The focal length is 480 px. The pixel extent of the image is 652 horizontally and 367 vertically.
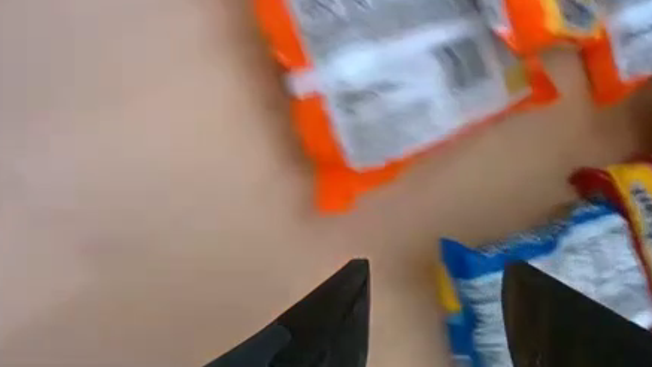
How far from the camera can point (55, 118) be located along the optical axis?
0.174 m

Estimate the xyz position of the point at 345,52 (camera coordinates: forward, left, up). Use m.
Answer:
(0.177, -0.008, 0.047)

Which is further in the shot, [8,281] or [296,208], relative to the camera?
[296,208]

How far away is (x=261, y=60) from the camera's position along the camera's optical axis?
0.675 ft

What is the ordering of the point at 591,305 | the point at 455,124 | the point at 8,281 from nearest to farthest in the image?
the point at 591,305 < the point at 8,281 < the point at 455,124

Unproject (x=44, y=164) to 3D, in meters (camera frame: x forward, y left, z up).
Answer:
(0.171, 0.091, 0.006)

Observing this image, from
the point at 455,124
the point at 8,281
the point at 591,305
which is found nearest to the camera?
the point at 591,305

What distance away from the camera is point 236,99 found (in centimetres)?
19.9

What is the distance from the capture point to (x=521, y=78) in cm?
21.9

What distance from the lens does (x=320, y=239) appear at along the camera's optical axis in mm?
205

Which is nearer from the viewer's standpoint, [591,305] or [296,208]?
[591,305]

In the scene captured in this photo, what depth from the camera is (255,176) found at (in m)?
0.198

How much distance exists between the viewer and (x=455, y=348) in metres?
0.216

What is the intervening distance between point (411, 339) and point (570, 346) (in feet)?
0.507

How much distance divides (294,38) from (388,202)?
85mm

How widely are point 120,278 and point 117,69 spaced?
2.90 inches

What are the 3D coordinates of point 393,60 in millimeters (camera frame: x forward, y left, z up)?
(185, -26, 47)

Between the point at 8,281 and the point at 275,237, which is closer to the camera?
the point at 8,281

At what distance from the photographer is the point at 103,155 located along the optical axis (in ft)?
0.584

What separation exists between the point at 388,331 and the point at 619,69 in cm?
20.5

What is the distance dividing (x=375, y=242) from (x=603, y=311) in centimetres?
14.4

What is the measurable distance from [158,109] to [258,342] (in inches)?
5.44

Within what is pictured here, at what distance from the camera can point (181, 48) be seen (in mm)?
193
